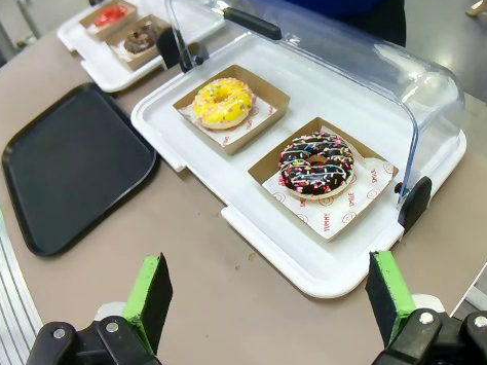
- Starting your eye at the yellow donut at (224, 103) in the image and moving it to the dark sprinkled donut at (315, 165), does your gaze move left or right?
- Right.
- If the picture were mirrored horizontally, on which side of the dark sprinkled donut at (315, 165) would the yellow donut at (224, 103) show up, left or right?
- Right.
- With the camera held level facing south, which way from centre lies the black tray at (78, 161), east or west?
- East.
- If the photo is cropped starting at the lower edge, would the dark sprinkled donut at (315, 165) be removed before the yellow donut at (224, 103)?
- Yes.
